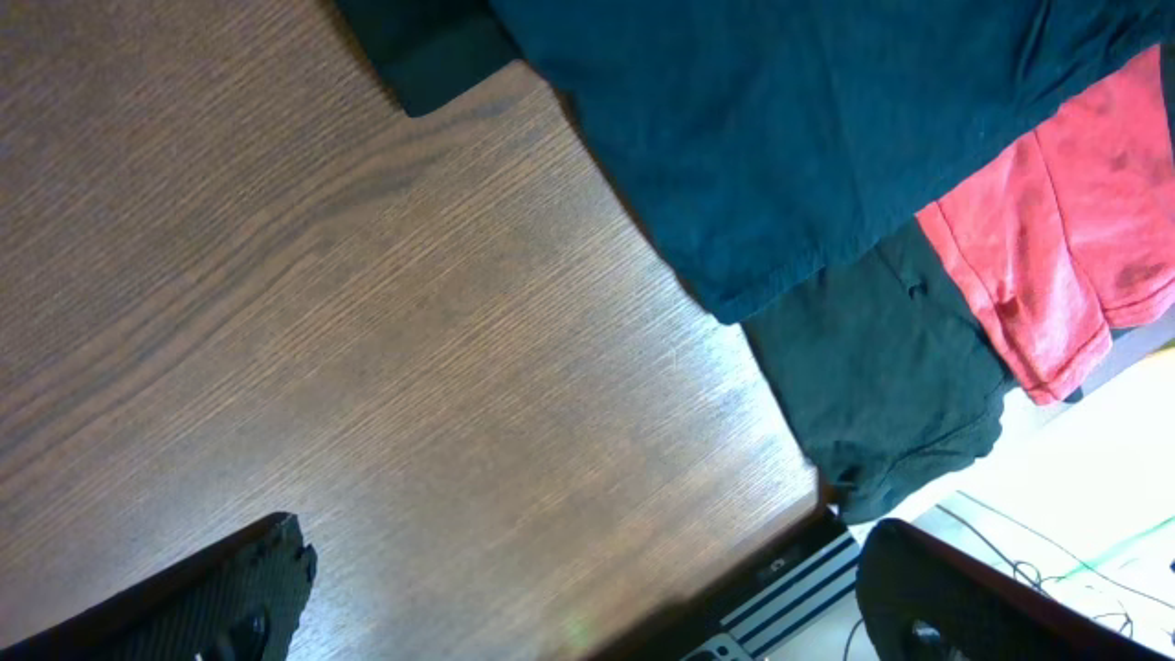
Query: Give your best guess for how wide the dark blackish garment at (891, 382) is. No need to be exact.
Result: About 12 centimetres
Query: Which has the larger distance to the camera, the red cloth or the navy garment at (790, 118)?
Result: The red cloth
Query: Quick one: depth of the dark blackish garment at (891, 382)? No need to be exact.
Result: About 34 centimetres
Query: For the log: distance between the red cloth at (1051, 230) and the navy garment at (790, 118)? No need to be exact.
Result: About 17 centimetres
